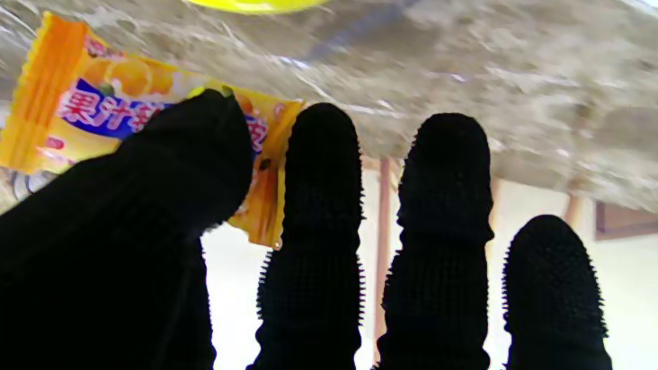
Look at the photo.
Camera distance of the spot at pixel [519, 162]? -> 424 millimeters
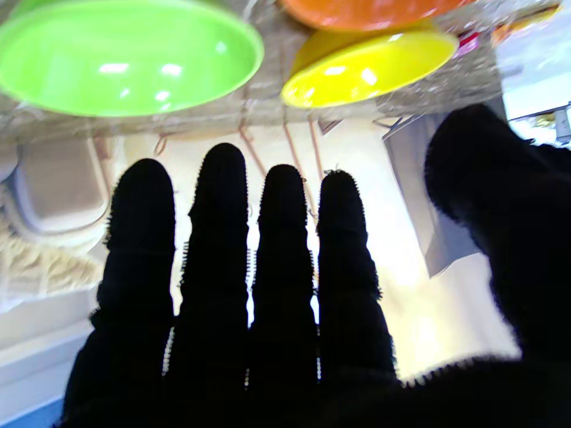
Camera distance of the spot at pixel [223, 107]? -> 432 millimeters
